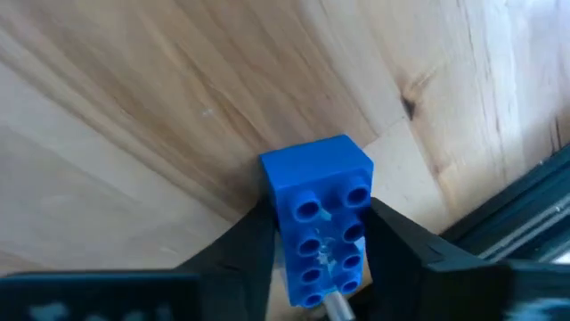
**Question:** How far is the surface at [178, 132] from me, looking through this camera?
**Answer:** 82 mm

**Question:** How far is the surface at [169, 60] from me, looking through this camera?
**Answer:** 72 mm

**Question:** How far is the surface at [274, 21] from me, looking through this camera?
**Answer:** 75 mm

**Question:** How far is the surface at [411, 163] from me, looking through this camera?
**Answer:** 119 mm

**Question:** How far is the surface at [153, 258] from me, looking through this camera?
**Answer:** 103 mm

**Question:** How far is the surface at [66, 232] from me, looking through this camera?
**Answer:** 87 mm

